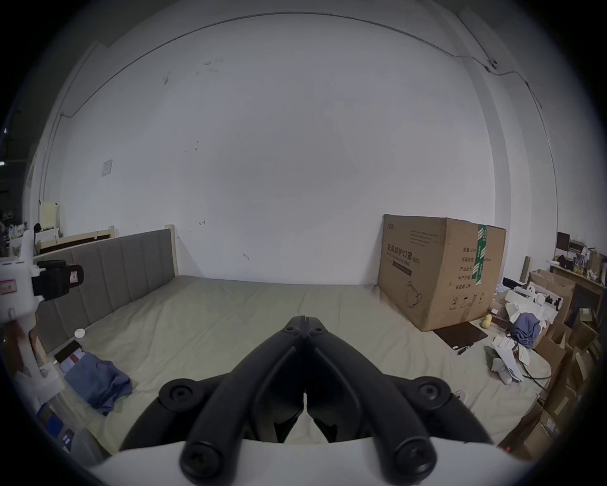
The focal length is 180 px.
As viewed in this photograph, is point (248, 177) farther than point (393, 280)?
Yes

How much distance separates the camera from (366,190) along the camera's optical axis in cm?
111.4

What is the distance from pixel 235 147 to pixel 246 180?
0.253 metres

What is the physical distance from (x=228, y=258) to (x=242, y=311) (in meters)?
0.511

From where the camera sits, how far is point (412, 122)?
1.000m

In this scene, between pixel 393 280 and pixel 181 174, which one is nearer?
pixel 393 280

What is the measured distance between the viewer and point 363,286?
116.4 cm

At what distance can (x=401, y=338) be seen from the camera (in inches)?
23.27

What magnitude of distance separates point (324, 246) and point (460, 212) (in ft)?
3.925

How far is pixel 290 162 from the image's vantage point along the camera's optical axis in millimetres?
1083

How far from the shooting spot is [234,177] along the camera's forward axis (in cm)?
109.8

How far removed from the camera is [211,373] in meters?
0.394

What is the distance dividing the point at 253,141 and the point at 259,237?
2.140ft

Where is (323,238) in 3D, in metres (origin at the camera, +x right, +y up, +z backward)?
(0.136, 0.033, -1.167)

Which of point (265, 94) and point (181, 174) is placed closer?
point (265, 94)

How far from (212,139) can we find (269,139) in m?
0.427

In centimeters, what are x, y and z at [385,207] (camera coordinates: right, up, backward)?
(56.0, 24.8, -113.1)

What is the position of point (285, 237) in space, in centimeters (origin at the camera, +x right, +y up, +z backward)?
(-11.3, 4.1, -116.4)

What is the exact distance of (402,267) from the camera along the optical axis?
88.3 centimetres

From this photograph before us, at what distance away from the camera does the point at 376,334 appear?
638 mm

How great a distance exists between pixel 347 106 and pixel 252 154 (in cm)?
75.3
